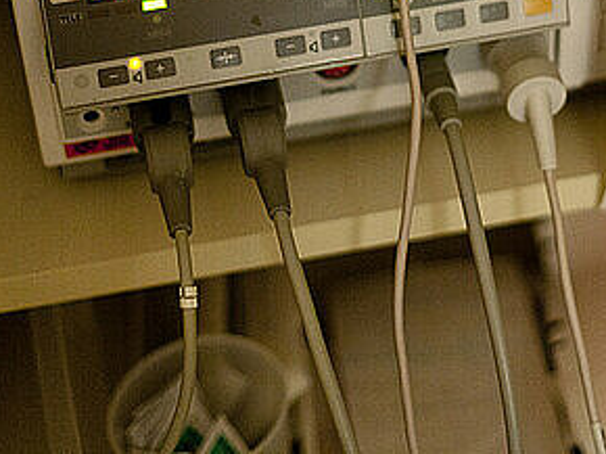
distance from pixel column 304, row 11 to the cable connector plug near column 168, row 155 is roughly 3.4 in
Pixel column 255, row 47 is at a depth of 37.5 in.
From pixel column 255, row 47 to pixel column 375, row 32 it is 2.1 in.
